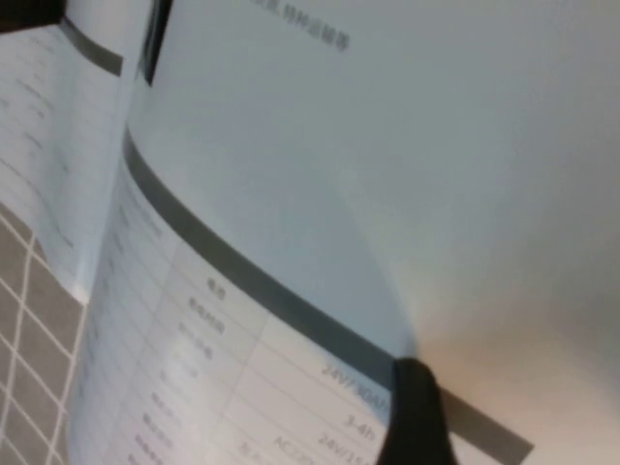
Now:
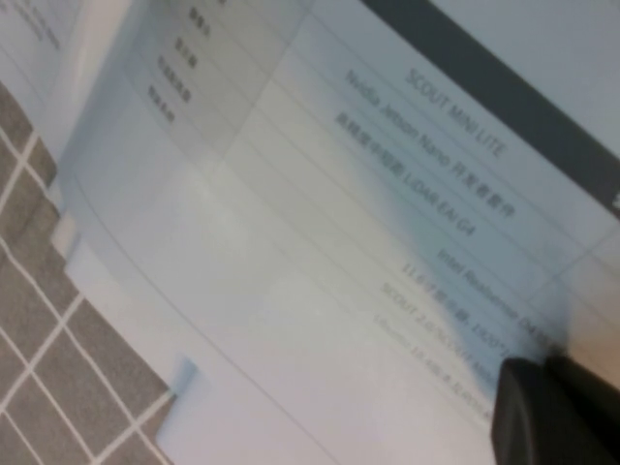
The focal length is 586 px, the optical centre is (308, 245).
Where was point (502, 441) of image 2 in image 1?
on the gripper
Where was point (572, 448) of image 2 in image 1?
on the gripper
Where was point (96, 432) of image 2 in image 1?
out of view
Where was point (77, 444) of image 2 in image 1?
out of view
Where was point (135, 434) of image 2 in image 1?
out of view
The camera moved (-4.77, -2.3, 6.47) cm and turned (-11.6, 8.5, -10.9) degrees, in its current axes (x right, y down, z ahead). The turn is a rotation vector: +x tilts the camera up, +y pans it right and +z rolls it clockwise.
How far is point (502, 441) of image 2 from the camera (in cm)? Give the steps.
Match in image 1: it moves with the camera, so can't triangulate
Depth ≈ 11.2 cm
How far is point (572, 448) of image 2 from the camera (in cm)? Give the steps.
Match in image 1: it moves with the camera, so can't triangulate
Depth ≈ 8.5 cm
